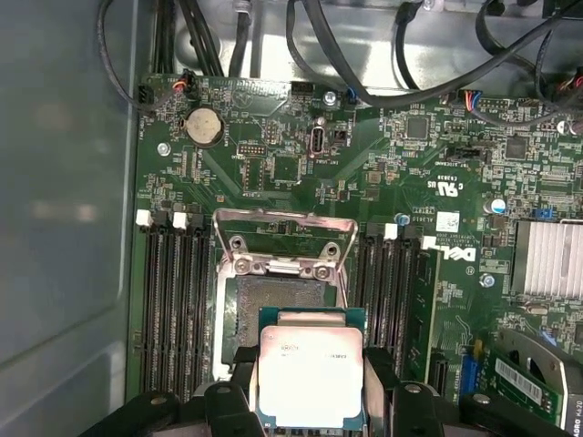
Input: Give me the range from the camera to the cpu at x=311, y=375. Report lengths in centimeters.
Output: approx. 14.3 cm
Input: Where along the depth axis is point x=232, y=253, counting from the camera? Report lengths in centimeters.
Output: approx. 21.5 cm
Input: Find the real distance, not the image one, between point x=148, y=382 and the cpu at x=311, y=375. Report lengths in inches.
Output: approx. 5.1 in
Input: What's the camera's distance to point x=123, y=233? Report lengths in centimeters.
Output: approx. 21.1 cm
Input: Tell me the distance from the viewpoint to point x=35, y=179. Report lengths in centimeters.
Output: approx. 13.7 cm
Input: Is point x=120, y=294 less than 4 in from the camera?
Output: no
